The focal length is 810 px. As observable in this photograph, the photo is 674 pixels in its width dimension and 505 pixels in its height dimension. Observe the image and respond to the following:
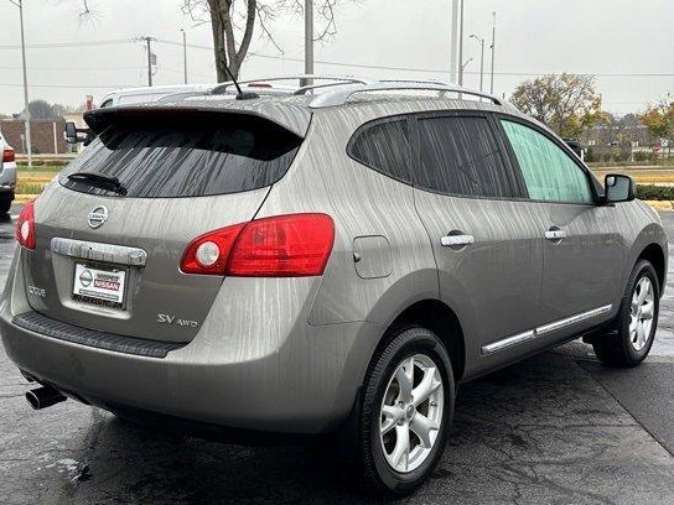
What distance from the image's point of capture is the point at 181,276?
117 inches

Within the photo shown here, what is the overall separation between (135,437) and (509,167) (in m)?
2.41

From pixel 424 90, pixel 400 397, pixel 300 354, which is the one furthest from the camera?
pixel 424 90

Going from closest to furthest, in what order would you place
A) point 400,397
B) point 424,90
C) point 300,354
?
point 300,354, point 400,397, point 424,90

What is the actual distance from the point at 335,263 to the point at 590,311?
2418mm

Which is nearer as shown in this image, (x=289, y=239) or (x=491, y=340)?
(x=289, y=239)

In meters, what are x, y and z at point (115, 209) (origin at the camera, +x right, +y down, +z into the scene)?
(-0.88, -0.17, 3.19)

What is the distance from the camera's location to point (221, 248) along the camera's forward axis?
2.92 metres

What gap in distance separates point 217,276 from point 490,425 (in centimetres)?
214

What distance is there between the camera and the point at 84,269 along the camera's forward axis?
3.24 meters

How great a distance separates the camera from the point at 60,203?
3.48m

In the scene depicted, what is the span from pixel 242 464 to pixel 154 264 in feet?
4.25

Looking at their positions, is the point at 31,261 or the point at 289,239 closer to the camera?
the point at 289,239

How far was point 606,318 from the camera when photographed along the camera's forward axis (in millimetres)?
5123

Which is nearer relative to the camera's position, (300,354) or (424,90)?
(300,354)

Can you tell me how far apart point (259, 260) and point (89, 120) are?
1432 mm

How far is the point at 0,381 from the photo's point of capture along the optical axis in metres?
5.06

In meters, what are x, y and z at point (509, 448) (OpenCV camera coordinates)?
(0.87, 0.99, 4.08)

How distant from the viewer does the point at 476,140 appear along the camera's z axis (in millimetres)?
4159

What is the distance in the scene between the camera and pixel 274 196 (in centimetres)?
300

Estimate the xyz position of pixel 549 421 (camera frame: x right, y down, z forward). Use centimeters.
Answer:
(117, 94, 450)

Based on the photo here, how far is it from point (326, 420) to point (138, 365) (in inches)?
28.6

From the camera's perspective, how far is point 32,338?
3.34 meters
